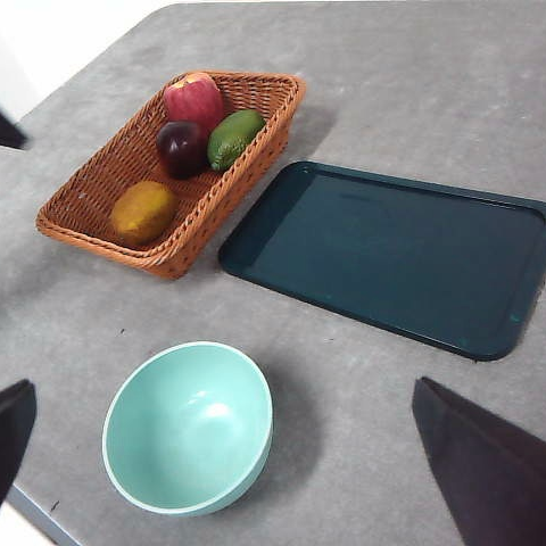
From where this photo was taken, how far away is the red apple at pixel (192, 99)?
Approximately 58.2 centimetres.

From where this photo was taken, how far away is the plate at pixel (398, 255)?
Approximately 44.4 centimetres.

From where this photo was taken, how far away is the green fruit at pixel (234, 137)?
Approximately 53.5 centimetres.

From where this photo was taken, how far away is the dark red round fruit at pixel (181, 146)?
Approximately 55.2 centimetres.

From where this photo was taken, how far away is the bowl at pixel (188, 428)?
Approximately 38.8 centimetres.

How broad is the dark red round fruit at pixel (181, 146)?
Approximately 5.4 centimetres.

